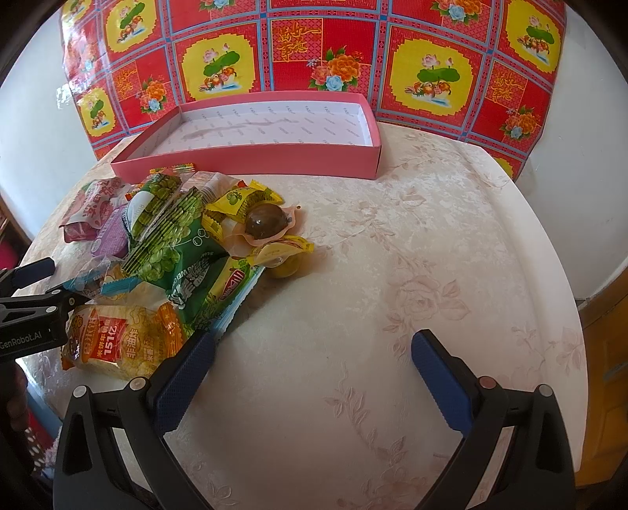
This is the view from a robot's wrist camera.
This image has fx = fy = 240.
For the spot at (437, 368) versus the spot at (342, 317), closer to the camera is the spot at (437, 368).
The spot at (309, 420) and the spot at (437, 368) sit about 6.0 cm from each other.
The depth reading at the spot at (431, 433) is 8.3 cm.
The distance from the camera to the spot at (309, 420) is 9.2 cm.
